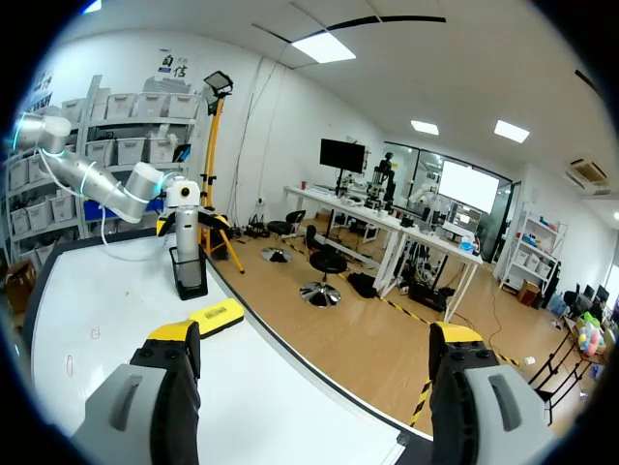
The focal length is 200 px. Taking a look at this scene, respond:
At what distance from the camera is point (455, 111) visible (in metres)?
2.346

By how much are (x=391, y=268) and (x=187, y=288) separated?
72.18 inches

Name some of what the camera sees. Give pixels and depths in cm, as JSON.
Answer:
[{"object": "holder", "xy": [189, 275], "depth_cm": 36.6}]

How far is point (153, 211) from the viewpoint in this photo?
1425 millimetres

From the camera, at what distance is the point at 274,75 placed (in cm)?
227.7

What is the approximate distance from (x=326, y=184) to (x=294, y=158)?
102.6 centimetres

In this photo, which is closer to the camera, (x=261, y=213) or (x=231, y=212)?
(x=231, y=212)

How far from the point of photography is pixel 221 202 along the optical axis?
98.74 inches

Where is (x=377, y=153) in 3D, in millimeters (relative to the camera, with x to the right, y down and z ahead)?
(1756, -2324, 5163)

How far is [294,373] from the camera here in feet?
0.922

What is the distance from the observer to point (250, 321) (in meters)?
0.375

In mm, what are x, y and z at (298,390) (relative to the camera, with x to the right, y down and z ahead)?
(-25, 237, 249)

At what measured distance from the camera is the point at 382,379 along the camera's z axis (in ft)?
3.324

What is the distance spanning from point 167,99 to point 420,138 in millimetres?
5527

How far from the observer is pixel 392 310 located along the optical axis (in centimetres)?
173.0

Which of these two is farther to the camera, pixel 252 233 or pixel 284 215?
pixel 284 215

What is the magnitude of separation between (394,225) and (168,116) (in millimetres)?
2245

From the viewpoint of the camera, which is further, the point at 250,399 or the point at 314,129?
the point at 314,129
